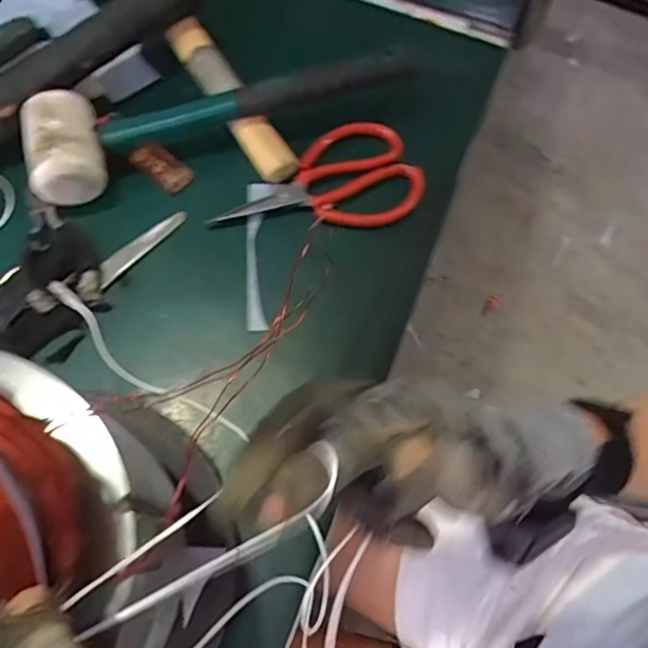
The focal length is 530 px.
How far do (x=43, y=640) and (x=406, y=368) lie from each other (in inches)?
38.70

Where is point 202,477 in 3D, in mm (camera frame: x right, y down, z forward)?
(-71, 90, 312)

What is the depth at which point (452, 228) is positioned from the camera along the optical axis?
1.099 meters

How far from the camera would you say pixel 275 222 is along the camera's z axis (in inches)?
15.15

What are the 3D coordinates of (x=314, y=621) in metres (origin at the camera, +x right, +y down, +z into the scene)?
(-0.005, 0.165, 0.297)

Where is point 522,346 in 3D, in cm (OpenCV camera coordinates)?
(43.4, 5.0, 116.9)

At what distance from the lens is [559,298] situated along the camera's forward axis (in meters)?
1.193

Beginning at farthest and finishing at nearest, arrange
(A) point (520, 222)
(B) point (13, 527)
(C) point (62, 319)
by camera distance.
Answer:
(A) point (520, 222) > (C) point (62, 319) > (B) point (13, 527)

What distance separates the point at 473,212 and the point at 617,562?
0.817 m

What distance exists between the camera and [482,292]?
1.170 meters

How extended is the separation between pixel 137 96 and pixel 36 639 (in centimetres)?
41.0

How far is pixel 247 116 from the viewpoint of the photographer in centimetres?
39.5

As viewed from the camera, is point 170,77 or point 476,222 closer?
point 170,77

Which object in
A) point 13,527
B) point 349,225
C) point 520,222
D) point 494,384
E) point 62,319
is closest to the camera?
point 13,527

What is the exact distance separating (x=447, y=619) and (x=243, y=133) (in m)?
0.444

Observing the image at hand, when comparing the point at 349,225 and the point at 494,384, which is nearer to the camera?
the point at 349,225

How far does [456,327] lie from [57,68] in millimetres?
924

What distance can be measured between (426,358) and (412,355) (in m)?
0.034

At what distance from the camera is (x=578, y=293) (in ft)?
3.950

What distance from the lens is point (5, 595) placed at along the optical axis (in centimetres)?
13.2

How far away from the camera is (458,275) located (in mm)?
1148

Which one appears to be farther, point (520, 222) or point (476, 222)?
point (520, 222)

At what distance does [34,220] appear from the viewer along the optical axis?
1.231ft
